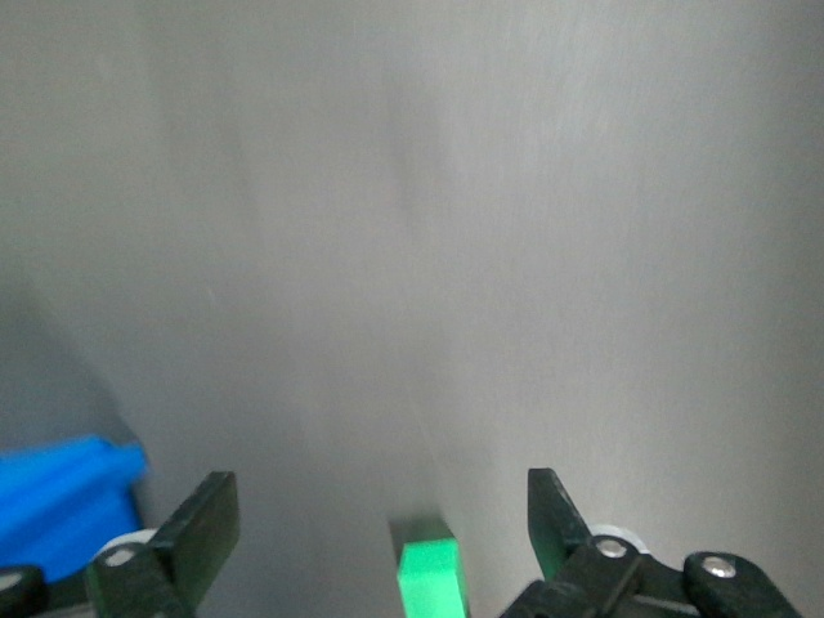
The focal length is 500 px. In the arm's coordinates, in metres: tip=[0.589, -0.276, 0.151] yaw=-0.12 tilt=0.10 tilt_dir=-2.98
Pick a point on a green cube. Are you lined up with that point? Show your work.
Green cube: at (429, 578)
Where the gripper would land: (424, 385)
Gap right in the picture ≈ 0.005 m
Gap up in the picture ≈ -0.106 m
Picture right, in the arm's axes = (cos(yaw), sin(yaw)) = (cos(-0.12), sin(-0.12)) = (0.993, -0.120)
Picture up, in the arm's axes = (-sin(yaw), cos(yaw)) = (0.120, 0.993)
Move = gap right · picture right + gap up · picture up = 0.005 · (0.993, -0.120) + (-0.106) · (0.120, 0.993) = (-0.008, -0.106) m
Target = tip + move = (0.589, -0.276) + (-0.008, -0.106) = (0.581, -0.382) m
Distance to move = √((-0.008)² + (-0.106)²) = 0.106 m
Lined up (within 0.02 m)? 0.106 ≥ 0.02, so no
